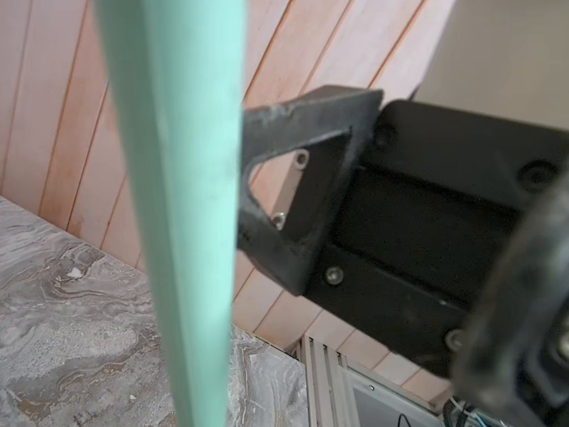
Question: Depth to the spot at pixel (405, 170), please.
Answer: 122 mm

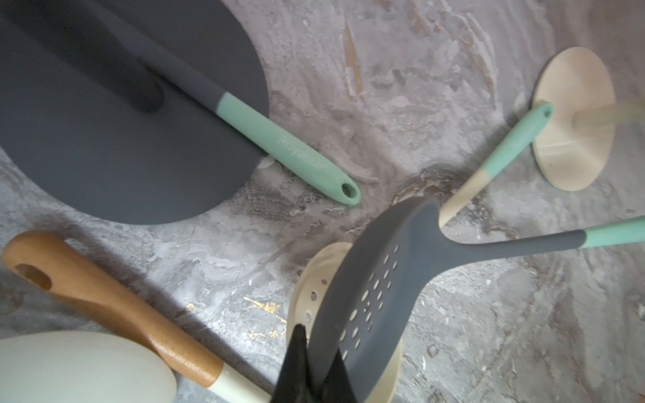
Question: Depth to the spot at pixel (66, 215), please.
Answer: 125 mm

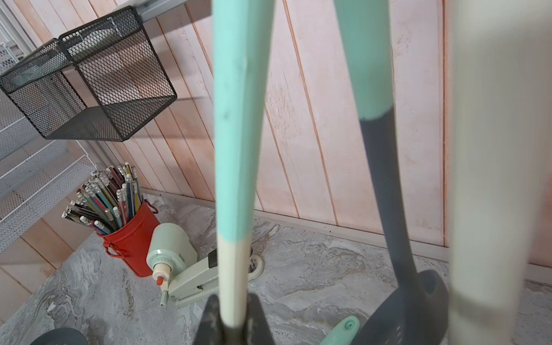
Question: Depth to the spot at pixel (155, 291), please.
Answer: 478 mm

